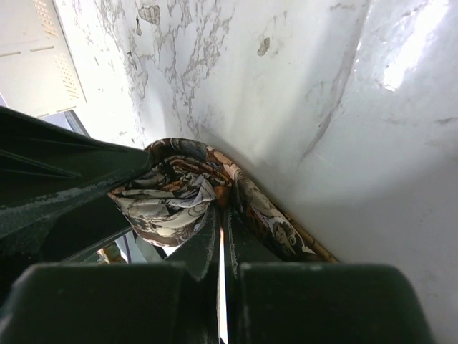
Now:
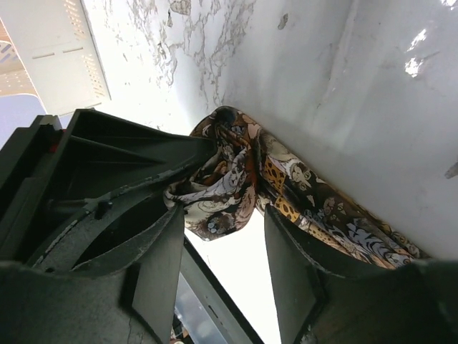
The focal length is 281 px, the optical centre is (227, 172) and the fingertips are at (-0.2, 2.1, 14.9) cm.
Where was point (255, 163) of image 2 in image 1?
[231, 204]
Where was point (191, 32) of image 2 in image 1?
[161, 44]
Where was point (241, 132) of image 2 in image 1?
[219, 168]
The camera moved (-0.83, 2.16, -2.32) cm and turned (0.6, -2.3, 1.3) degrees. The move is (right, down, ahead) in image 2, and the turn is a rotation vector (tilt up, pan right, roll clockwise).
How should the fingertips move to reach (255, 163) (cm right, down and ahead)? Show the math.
In image 1: (231, 204)
Lens distortion: small
With the camera's turn undone = (231, 204) rotated by (-0.6, 2.3, -1.3) degrees = (243, 207)
Disparity in y = 207 − 163 = 44 px
Pixels from centre = 207 − 172 = 35 px
Depth = (focal length × move down − pixels from centre × move ahead) ÷ disparity = (281 × 2.16 − 35 × (-2.32)) ÷ 44 = (606.96 − (-81.2)) ÷ 44 = 688.16 ÷ 44 = 15.6 cm
Right of the camera = (x − centre x) × depth ÷ focal length = (255 − 227) × 15.6 ÷ 281 = 1.6 cm
Down from the camera = (y − centre y) × depth ÷ focal length = (163 − 172) × 15.6 ÷ 281 = -0.5 cm
Offset = (right, down, depth) − fingertips = (1.6, -0.5, 15.6) − (-0.2, 2.1, 14.9) = (1.8, -2.6, 0.7) cm
Between the fingers? no
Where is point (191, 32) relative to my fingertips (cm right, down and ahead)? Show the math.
In image 1: (161, 44)
Lens distortion: small
With the camera's turn undone = (161, 44) rotated by (-0.6, 2.3, -1.3) degrees = (170, 50)
Disparity in x = 170 − 191 = -21 px
Pixels from centre = 170 − 227 = -57 px
Depth = (focal length × move right − pixels from centre × move ahead) ÷ disparity = (281 × (-0.83) − (-57) × (-2.32)) ÷ (-21) = (-233.23 − 132.24) ÷ (-21) = -365.47 ÷ (-21) = 17.4 cm
Right of the camera = (x − centre x) × depth ÷ focal length = (191 − 227) × 17.4 ÷ 281 = -2.2 cm
Down from the camera = (y − centre y) × depth ÷ focal length = (32 − 172) × 17.4 ÷ 281 = -8.7 cm
Offset = (right, down, depth) − fingertips = (-2.2, -8.7, 17.4) − (-0.2, 2.1, 14.9) = (-2.0, -10.8, 2.5) cm
Between the fingers? no
